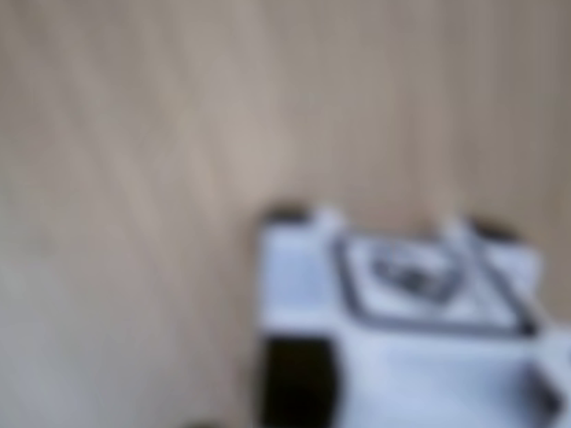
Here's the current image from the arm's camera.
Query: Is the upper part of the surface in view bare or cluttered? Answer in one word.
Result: Bare
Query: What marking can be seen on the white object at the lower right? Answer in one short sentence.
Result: It has a dark rectangular outline with a dark, blurry mark inside it.
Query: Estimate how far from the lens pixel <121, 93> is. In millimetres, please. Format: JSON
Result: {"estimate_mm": 79}
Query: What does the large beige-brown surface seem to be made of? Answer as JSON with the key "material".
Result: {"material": "wood or wood-look laminate"}
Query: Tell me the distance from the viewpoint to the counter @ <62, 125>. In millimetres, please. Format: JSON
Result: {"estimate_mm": 81}
